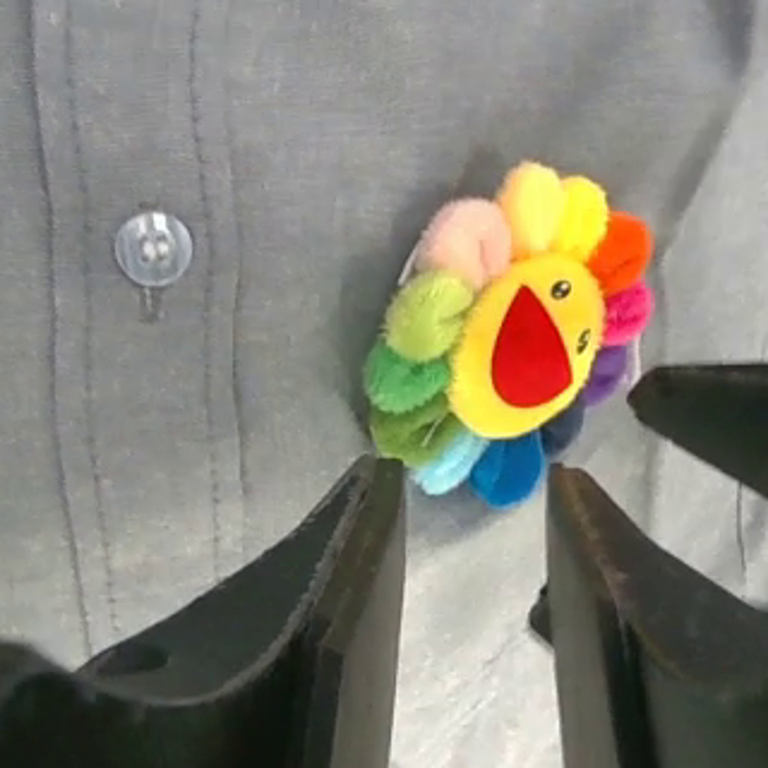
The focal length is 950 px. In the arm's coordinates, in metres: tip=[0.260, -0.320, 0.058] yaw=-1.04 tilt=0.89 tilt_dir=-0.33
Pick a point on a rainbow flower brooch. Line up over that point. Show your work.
Rainbow flower brooch: at (522, 306)
Spot straight below the gripper: (325, 412)
Gap right in the image ≈ 0.033 m
Gap up in the image ≈ 0.018 m
Image right, in the arm's axes = (cos(yaw), sin(yaw)) = (cos(-1.04), sin(-1.04)) = (0.506, -0.862)
Image up, in the arm's axes = (-sin(yaw), cos(yaw)) = (0.862, 0.506)
Move = gap right × image right + gap up × image up = 0.033 × (0.506, -0.862) + 0.018 × (0.862, 0.506) = (0.032, -0.019) m
Goal = tip + move = (0.260, -0.320) + (0.032, -0.019) = (0.292, -0.339) m
Length of the move = √(0.032² + (-0.019)²) = 0.037 m
Lined up to begin with (within 0.02 m)? 0.037 ≥ 0.02, so no
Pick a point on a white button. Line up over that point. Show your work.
White button: at (152, 246)
Spot straight below the gripper: (325, 412)
Gap right in the image ≈ -0.031 m
Gap up in the image ≈ 0.037 m
Image right, in the arm's axes = (cos(yaw), sin(yaw)) = (cos(-1.04), sin(-1.04)) = (0.506, -0.862)
Image up, in the arm's axes = (-sin(yaw), cos(yaw)) = (0.862, 0.506)
Move = gap right × image right + gap up × image up = -0.031 × (0.506, -0.862) + 0.037 × (0.862, 0.506) = (0.016, 0.045) m
Goal = tip + move = (0.260, -0.320) + (0.016, 0.045) = (0.276, -0.275) m
Length of the move = √(0.016² + 0.045²) = 0.048 m
Lined up to begin with (within 0.02 m)? 0.048 ≥ 0.02, so no
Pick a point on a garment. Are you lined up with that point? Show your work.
Garment: at (282, 18)
Spot straight below the gripper: (325, 412)
Gap right in the image ≈ -0.006 m
Gap up in the image ≈ 0.069 m
Image right, in the arm's axes = (cos(yaw), sin(yaw)) = (cos(-1.04), sin(-1.04)) = (0.506, -0.862)
Image up, in the arm's axes = (-sin(yaw), cos(yaw)) = (0.862, 0.506)
Move = gap right × image right + gap up × image up = -0.006 × (0.506, -0.862) + 0.069 × (0.862, 0.506) = (0.056, 0.040) m
Goal = tip + move = (0.260, -0.320) + (0.056, 0.040) = (0.316, -0.280) m
Length of the move = √(0.056² + 0.040²) = 0.069 m
Lined up (within 0.02 m)? 0.069 ≥ 0.02, so no
